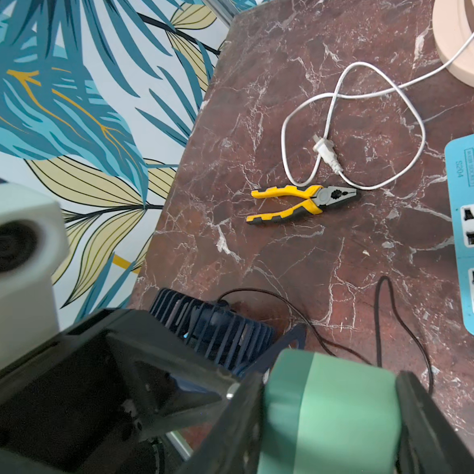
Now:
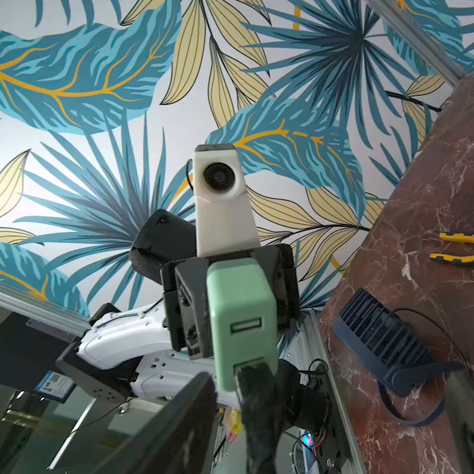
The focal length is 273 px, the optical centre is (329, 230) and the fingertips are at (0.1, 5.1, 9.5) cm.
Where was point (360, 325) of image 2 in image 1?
[177, 334]
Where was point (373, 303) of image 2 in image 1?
[187, 302]
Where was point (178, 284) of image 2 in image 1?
out of view
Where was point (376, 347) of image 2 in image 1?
[206, 355]
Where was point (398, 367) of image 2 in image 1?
[241, 367]
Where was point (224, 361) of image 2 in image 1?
out of view
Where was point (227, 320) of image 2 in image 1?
out of view
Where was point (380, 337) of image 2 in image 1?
[209, 341]
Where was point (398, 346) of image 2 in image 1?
[235, 342]
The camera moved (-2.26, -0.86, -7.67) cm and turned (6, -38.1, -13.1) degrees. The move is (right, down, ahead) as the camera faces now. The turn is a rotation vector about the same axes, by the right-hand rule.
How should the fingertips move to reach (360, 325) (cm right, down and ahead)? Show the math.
Same point in image 1: (177, 334)
Lens distortion: small, but non-square pixels can throw off triangulation
Depth by eye ~ 33.3 cm
Right of the camera ~ 3.9 cm
Down from the camera ~ 10.8 cm
From the fingertips = (right, down, depth) - fingertips = (3.9, 10.8, 33.3) - (0.1, 5.1, 9.5) = (3.8, 5.7, 23.8) cm
Between the fingers? no
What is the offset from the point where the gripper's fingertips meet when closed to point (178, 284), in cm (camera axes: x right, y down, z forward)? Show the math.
Same point in image 1: out of view, so can't triangulate
Depth by eye ~ 18.9 cm
Right of the camera ~ -10.4 cm
Down from the camera ~ 3.5 cm
From the fingertips = (right, down, depth) - fingertips = (-10.4, 3.5, 18.9) - (0.1, 5.1, 9.5) = (-10.5, -1.6, 9.4) cm
Between the fingers? no
